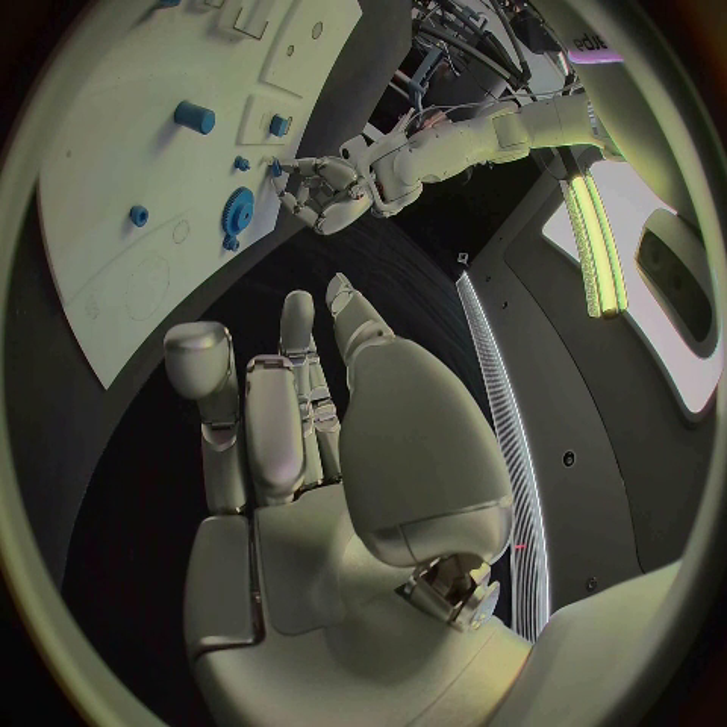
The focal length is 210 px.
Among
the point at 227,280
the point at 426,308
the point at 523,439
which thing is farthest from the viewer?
the point at 426,308

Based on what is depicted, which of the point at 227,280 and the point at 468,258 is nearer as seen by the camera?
the point at 227,280

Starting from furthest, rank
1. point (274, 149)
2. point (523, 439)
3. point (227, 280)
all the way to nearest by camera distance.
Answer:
point (523, 439), point (227, 280), point (274, 149)

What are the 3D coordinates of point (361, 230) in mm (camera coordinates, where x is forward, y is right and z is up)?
(1761, 32, 995)

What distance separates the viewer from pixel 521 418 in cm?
124.6

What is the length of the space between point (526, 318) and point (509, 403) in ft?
2.287

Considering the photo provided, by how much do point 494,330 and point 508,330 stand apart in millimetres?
178

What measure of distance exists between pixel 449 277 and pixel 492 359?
1325 mm

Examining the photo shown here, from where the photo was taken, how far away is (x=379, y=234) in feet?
6.529

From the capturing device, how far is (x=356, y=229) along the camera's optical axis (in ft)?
5.631

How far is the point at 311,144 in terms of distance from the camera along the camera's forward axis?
32.0 cm

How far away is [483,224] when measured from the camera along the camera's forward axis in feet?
7.536

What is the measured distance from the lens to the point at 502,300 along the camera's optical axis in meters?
1.881

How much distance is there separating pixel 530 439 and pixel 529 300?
1105 mm

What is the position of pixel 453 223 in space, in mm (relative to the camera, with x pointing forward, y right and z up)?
(2340, 1295, 1519)

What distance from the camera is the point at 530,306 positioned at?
1497 millimetres

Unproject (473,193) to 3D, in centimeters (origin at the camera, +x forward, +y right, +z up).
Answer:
(212.3, 155.2, 183.6)

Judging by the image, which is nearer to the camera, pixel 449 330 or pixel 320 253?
pixel 320 253

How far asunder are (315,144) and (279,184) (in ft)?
0.527

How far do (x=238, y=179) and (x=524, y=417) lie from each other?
1.834m

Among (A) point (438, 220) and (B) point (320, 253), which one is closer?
(B) point (320, 253)

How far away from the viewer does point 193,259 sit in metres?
0.202

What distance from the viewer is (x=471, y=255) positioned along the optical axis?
2513 mm
